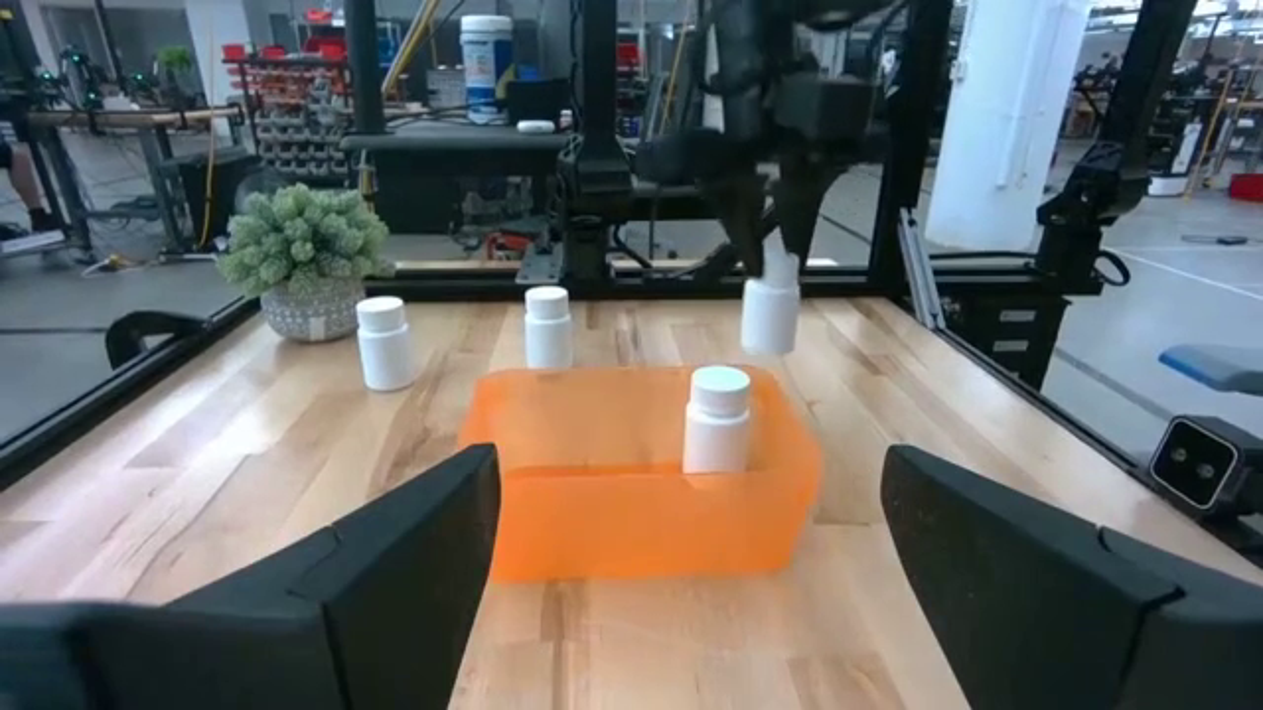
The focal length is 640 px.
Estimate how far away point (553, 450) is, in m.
0.444
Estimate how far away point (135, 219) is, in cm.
356.9
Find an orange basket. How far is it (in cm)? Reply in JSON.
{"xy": [606, 515], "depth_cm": 32.7}
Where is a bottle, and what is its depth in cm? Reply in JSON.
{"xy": [717, 413], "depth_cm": 38.4}
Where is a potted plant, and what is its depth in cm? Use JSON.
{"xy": [300, 259], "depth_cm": 60.0}
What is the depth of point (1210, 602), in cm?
5.8
